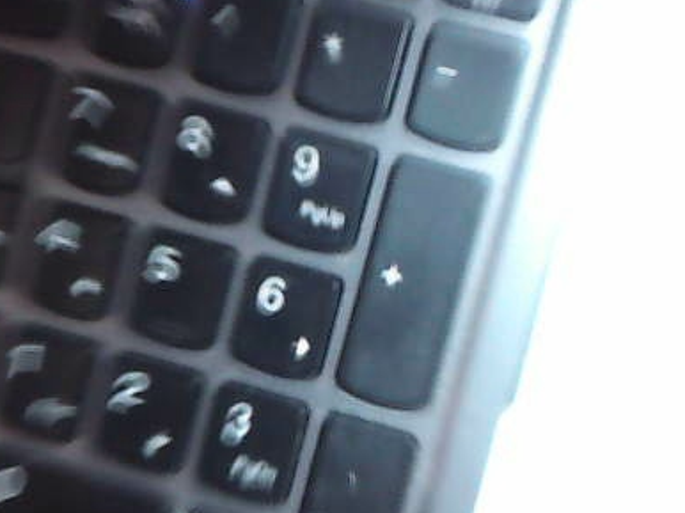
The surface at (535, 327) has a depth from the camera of 11.6 cm.
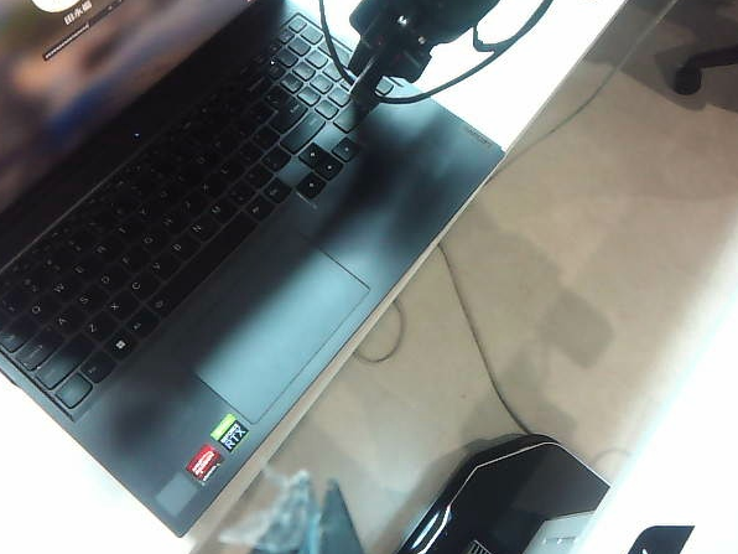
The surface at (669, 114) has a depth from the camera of 141.6 cm.
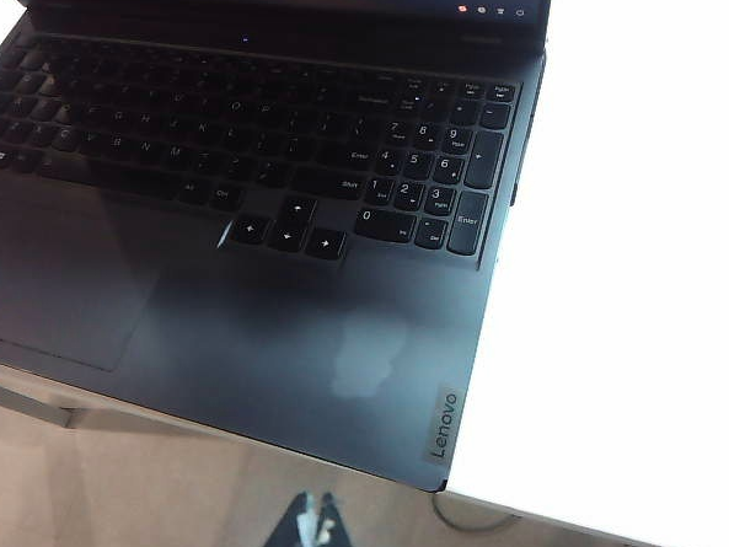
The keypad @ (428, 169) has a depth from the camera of 28.7 cm.
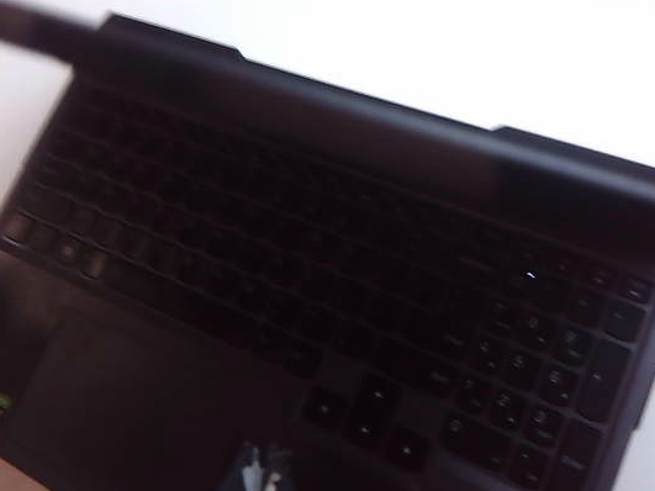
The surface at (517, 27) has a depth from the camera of 31.7 cm.
